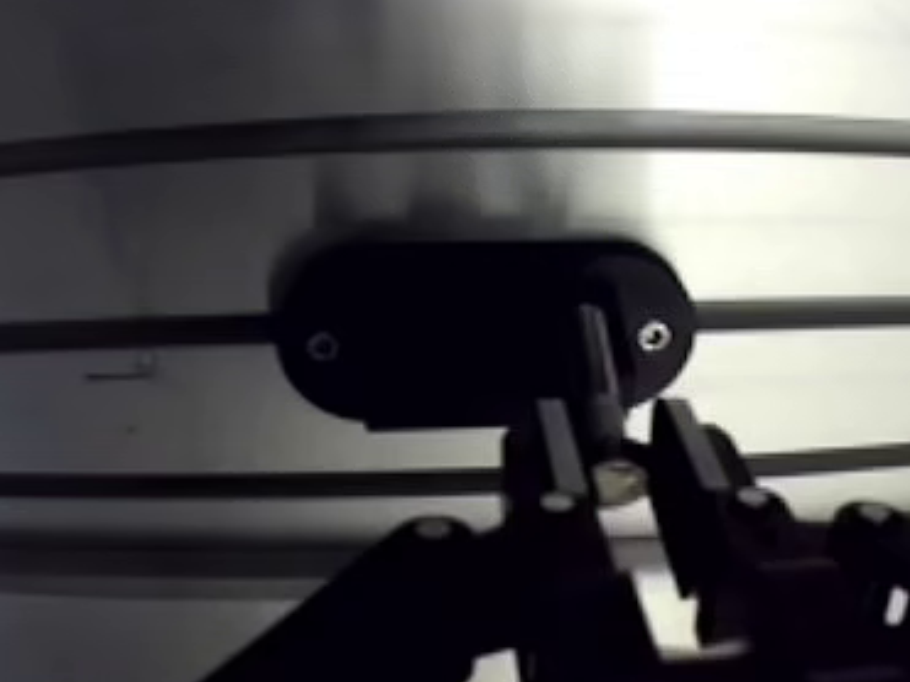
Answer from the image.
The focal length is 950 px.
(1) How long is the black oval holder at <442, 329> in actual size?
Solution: 104 millimetres
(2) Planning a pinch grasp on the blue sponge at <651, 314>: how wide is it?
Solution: not in the image
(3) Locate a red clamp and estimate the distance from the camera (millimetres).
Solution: not found
